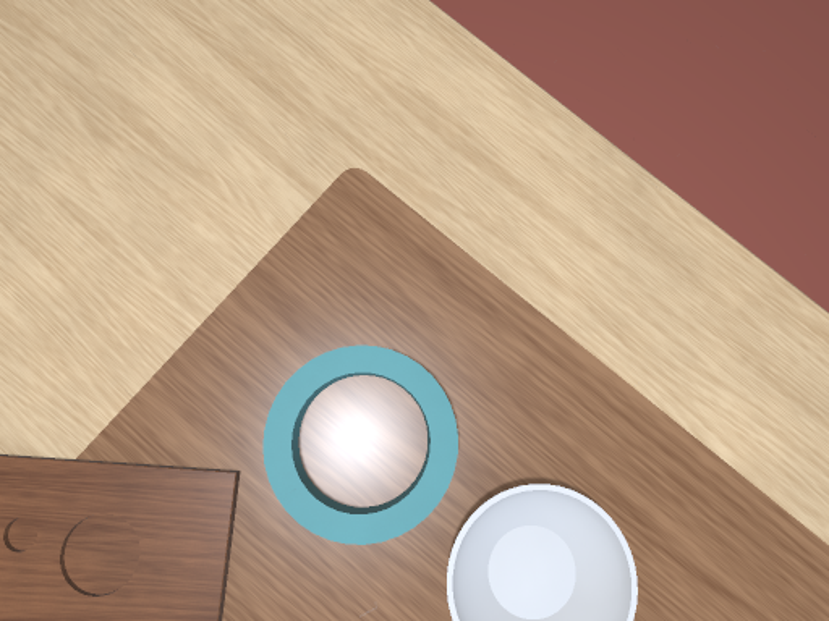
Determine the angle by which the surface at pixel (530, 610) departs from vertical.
Approximately 89 deg.
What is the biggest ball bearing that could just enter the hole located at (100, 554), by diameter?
Approximately 4.3cm.
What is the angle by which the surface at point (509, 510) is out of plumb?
Approximately 46 deg.
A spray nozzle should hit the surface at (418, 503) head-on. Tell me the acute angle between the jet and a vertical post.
Approximately 0 deg.
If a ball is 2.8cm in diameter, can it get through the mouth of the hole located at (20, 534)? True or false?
False.
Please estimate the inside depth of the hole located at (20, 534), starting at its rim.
Approximately 0.4cm.
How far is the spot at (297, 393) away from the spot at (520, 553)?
Approximately 15.6cm.
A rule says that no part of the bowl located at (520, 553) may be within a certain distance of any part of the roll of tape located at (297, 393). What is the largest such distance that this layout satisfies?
Approximately 1.7cm.
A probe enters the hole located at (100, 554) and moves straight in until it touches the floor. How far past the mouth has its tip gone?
Approximately 0.4cm.
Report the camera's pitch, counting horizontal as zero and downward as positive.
Approximately 80 deg.
